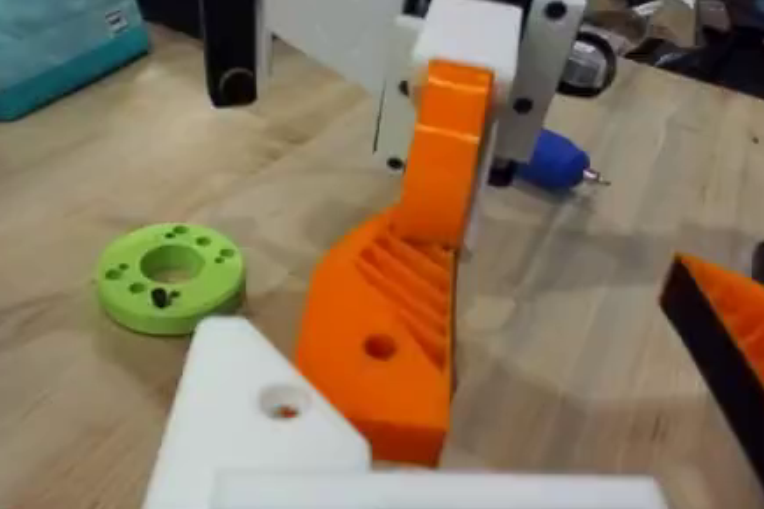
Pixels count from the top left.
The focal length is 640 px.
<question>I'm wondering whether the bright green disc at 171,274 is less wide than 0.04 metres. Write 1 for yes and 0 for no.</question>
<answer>0</answer>
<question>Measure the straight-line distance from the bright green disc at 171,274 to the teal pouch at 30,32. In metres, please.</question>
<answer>0.288 metres</answer>
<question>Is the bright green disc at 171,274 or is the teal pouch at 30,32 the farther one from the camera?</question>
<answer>the teal pouch</answer>
